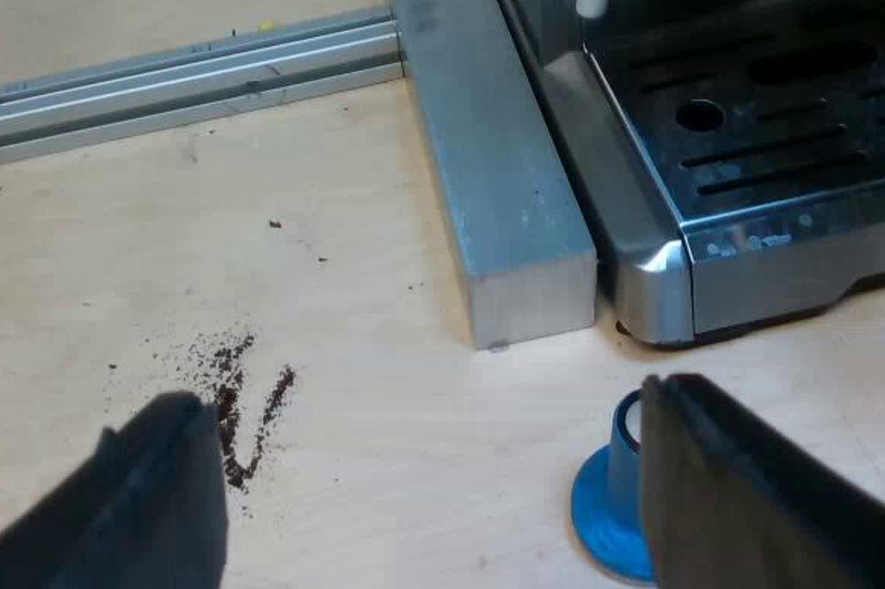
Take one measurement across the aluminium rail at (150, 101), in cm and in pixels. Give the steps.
Physical size ≈ 4.0 cm
Endpoints: (141, 57), (157, 129)
Size in pixels = √((157 − 141)² + (129 − 57)²) = 74 px
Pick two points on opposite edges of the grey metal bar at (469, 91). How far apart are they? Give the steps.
Physical size ≈ 5.1 cm
Endpoints: (418, 104), (526, 77)
Size in pixels = √((526 − 418)² + (104 − 77)²) = 111 px
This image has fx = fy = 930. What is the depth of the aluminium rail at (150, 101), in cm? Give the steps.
Distance from the camera = focal length × physical size / size in pixels = 930 × 4.0 / 74 = 50.3 cm
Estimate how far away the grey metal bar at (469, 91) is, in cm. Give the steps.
Distance from the camera = focal length × physical size / size in pixels = 930 × 5.1 / 111 = 42.7 cm
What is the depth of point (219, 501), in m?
0.107
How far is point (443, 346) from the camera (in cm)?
39.1
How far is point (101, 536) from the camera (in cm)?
7.6
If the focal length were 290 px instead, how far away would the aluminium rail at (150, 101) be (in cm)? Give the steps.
Distance from the camera = focal length × physical size / size in pixels = 290 × 4.0 / 74 = 15.7 cm
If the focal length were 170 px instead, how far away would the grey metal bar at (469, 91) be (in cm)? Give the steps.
Distance from the camera = focal length × physical size / size in pixels = 170 × 5.1 / 111 = 7.8 cm
